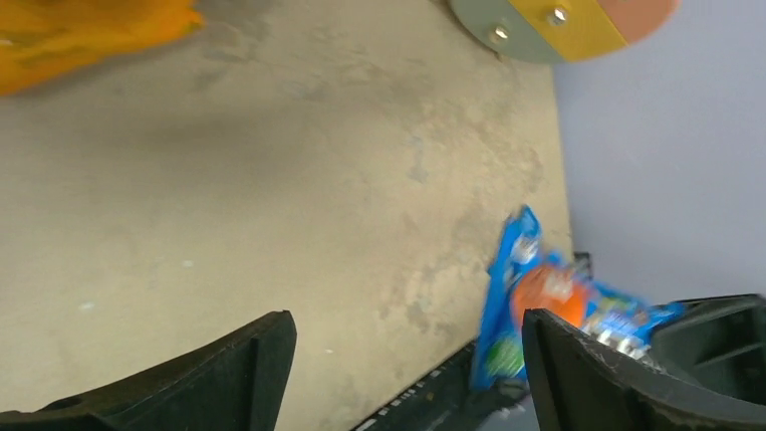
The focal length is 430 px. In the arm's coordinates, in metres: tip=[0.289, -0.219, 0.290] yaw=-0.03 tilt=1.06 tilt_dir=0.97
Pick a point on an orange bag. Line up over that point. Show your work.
Orange bag: pixel (60, 34)
Spot straight below the gripper: (183, 274)
Error right in the image: about -0.081 m
Error up in the image: about 0.135 m
Image right, in the arm's axes = (cos(yaw), sin(yaw)) = (cos(-0.03), sin(-0.03)) = (1.000, -0.030)
Image up, in the arm's axes = (-sin(yaw), cos(yaw)) = (0.030, 1.000)
Move = error right * image right + error up * image up = -0.081 * (1.000, -0.030) + 0.135 * (0.030, 1.000) = (-0.077, 0.137) m
New position = tip + move = (0.289, -0.219) + (-0.077, 0.137) = (0.212, -0.082) m
Length of the move = sqrt((-0.077)^2 + 0.137^2) = 0.157 m
Lined up to begin with (within 0.02 m)? 0.157 >= 0.02, so no
